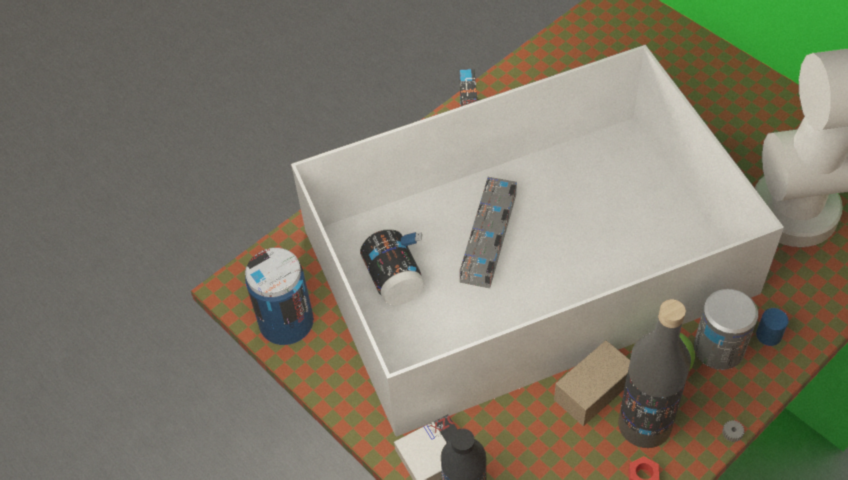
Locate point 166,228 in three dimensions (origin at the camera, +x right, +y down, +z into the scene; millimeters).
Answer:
(-684, -31, 3041)

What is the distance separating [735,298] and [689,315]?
10.7cm

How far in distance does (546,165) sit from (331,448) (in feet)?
3.402

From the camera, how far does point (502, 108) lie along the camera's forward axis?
5.932 feet

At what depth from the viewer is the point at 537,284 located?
177.3cm

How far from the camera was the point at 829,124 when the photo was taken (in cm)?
152.2

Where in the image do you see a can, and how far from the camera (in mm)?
(725,329), 1589 mm

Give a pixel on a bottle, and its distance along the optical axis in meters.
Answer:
(463, 457), 1.451 meters

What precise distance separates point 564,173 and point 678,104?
0.738 feet

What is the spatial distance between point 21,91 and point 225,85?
1.983ft

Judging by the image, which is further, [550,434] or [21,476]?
[21,476]

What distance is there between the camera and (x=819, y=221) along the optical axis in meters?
1.781

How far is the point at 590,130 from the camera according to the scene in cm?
194.5

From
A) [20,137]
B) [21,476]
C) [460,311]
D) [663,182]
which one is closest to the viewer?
[460,311]

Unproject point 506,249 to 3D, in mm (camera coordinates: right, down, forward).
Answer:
(131, 15, 1815)

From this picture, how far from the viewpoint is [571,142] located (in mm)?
1940

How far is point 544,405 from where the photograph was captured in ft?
5.423

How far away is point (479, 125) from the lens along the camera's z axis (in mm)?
1818

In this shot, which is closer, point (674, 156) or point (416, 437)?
point (416, 437)
